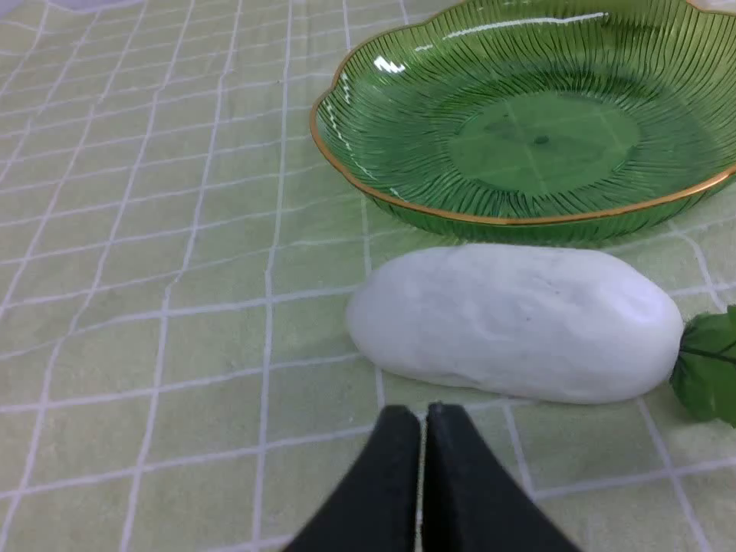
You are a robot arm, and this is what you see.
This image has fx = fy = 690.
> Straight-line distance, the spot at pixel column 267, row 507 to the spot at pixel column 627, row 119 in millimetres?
~291 millimetres
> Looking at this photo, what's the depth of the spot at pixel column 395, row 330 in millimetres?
~253 millimetres
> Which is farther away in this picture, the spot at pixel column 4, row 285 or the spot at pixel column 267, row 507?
the spot at pixel column 4, row 285
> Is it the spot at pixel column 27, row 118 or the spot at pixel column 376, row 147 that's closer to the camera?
the spot at pixel column 376, row 147
